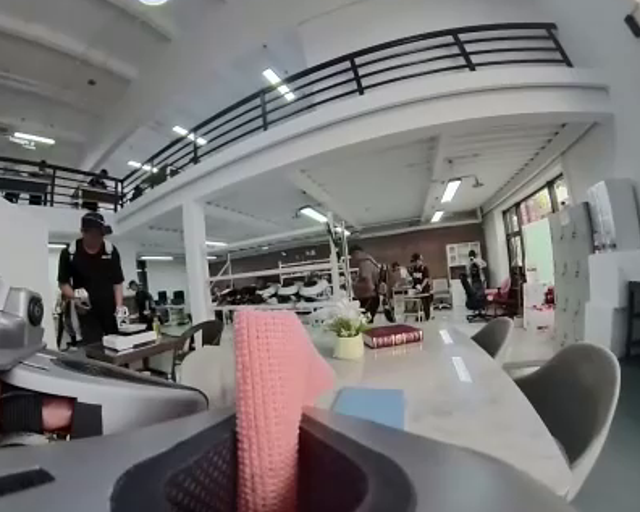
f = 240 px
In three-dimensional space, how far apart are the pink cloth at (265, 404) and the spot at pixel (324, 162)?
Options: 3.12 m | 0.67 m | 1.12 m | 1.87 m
3.12 m
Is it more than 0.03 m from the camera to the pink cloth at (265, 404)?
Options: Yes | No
Yes
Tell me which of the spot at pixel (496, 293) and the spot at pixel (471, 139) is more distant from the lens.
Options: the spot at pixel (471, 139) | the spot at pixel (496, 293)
the spot at pixel (496, 293)
